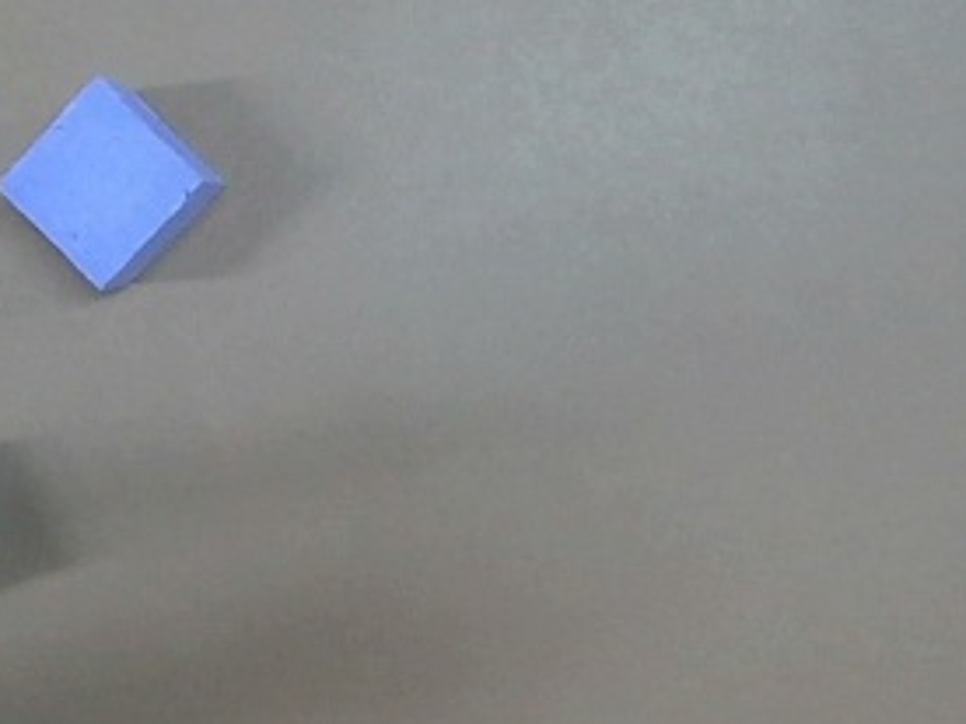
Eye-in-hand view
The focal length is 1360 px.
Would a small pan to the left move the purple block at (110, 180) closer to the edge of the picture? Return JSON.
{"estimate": "no"}
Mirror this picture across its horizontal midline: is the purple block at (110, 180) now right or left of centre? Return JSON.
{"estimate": "left"}
